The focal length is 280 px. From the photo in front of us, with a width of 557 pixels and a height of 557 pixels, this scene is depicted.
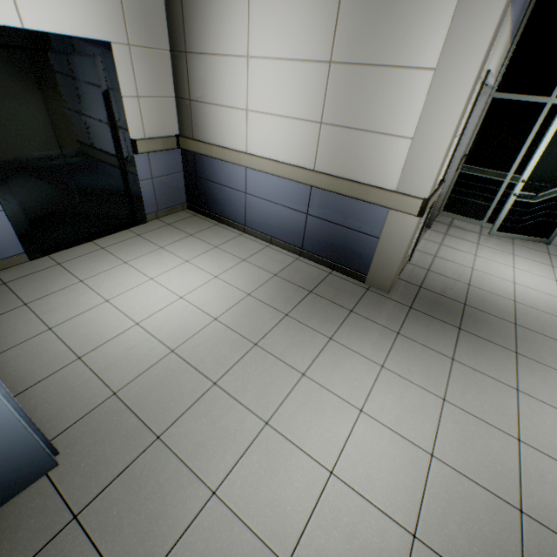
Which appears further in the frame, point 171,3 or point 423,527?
point 171,3

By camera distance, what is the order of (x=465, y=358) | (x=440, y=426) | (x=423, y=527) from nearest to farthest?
(x=423, y=527), (x=440, y=426), (x=465, y=358)

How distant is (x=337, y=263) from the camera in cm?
353

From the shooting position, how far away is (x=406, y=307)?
10.2ft

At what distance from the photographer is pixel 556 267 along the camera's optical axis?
418 cm

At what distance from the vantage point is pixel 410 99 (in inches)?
93.6

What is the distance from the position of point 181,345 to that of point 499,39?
411 centimetres

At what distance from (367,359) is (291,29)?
318 cm

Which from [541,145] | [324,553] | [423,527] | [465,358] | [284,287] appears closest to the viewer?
[324,553]

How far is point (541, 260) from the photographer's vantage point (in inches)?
170

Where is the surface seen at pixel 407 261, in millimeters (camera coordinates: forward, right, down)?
(3883, 1802, -237)

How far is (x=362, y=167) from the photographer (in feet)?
9.34

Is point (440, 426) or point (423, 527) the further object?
point (440, 426)

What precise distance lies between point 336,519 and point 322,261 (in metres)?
2.62

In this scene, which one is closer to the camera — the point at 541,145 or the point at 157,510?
the point at 157,510

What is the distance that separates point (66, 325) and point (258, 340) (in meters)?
1.72

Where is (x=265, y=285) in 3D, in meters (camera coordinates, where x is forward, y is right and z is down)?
(3.21, -0.15, 0.09)

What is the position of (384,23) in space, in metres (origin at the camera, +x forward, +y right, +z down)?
(2.26, 0.86, -2.07)

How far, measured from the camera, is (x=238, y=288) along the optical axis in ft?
10.3

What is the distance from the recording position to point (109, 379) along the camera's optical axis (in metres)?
2.10

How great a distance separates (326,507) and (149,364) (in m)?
1.59

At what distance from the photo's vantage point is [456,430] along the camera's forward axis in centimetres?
201

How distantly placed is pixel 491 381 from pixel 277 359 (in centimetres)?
184
